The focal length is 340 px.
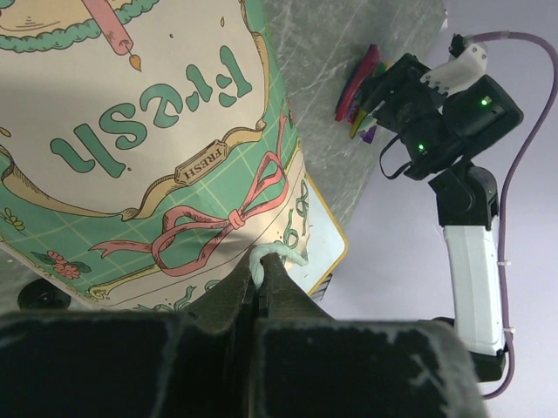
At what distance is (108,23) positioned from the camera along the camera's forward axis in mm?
110

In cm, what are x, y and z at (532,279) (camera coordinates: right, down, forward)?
(55.3, 14.8, 73.5)

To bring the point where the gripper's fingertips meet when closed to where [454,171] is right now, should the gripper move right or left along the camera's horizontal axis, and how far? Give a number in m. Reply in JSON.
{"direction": "right", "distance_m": 0.216}

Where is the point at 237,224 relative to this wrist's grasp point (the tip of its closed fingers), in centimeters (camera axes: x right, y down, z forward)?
(-2.0, -1.3, 0.9)

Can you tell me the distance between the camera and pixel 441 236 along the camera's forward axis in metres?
0.834

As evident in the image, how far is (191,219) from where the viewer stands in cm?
14.6

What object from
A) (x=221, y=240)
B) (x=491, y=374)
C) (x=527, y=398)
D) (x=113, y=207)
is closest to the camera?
(x=113, y=207)

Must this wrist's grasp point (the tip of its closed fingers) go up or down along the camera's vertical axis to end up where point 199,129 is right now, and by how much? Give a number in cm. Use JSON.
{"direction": "up", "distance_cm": 5.2}

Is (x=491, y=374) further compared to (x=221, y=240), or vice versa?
(x=491, y=374)

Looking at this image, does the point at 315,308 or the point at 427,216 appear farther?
the point at 427,216

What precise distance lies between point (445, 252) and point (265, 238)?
78.6 cm

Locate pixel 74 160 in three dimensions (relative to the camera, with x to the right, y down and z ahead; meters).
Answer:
(-0.073, -0.018, 0.120)

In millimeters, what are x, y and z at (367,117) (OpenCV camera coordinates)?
(153, -163, 587)

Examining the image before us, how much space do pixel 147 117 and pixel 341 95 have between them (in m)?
0.529

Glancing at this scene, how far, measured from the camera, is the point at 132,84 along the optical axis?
0.118m

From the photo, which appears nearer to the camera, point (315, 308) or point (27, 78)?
point (315, 308)

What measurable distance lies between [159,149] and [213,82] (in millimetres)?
35

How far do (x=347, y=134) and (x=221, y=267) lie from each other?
1.891 ft

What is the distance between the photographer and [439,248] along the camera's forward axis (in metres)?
0.837

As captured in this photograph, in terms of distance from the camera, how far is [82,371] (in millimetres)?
31

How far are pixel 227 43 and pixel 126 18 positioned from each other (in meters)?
0.041

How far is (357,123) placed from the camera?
612 mm

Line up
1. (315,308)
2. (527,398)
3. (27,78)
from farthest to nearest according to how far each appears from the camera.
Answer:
1. (527,398)
2. (27,78)
3. (315,308)

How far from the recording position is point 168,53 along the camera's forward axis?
123mm

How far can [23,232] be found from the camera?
0.430 feet

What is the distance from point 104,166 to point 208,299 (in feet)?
0.229

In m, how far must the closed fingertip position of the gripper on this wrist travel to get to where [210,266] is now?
0.036
